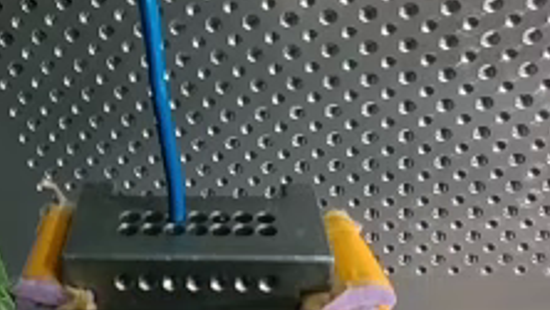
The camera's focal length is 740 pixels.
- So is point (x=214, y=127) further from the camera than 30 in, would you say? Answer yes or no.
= no
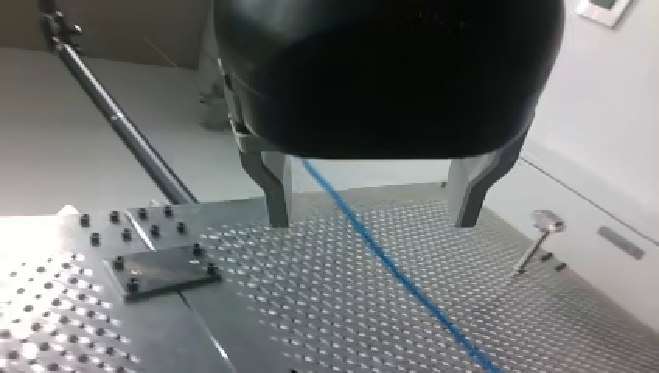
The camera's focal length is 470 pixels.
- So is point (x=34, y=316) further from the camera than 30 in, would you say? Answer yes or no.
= no
